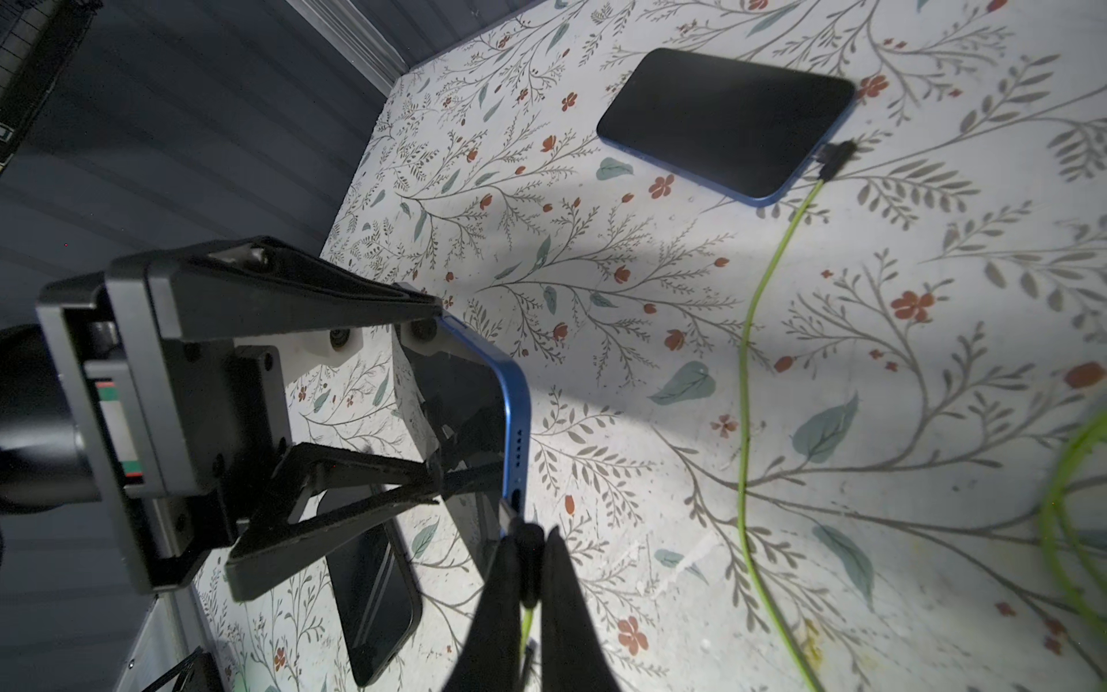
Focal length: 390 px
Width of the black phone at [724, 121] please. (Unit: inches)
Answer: 3.1 inches
